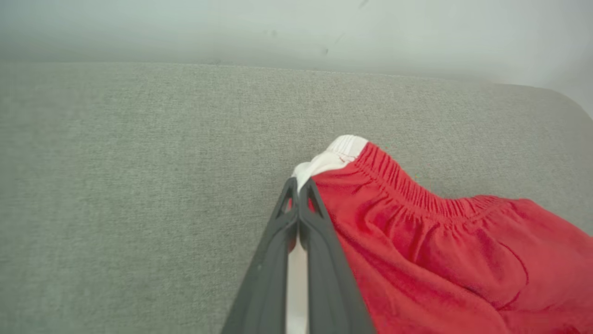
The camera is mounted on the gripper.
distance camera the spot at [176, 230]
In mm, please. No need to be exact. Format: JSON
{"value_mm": 142}
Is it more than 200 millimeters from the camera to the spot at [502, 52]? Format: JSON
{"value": true}
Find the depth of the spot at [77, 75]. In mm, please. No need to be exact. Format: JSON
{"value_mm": 186}
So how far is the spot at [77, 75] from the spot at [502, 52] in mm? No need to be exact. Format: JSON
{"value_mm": 601}
